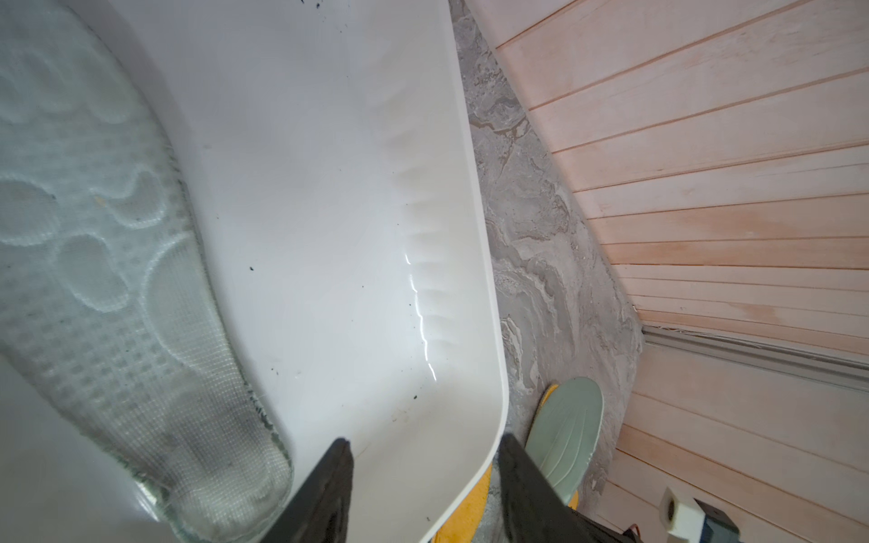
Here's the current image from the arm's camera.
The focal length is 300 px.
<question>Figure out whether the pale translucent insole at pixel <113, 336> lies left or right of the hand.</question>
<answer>left</answer>
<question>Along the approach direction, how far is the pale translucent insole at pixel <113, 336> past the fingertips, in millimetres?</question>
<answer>50 millimetres</answer>
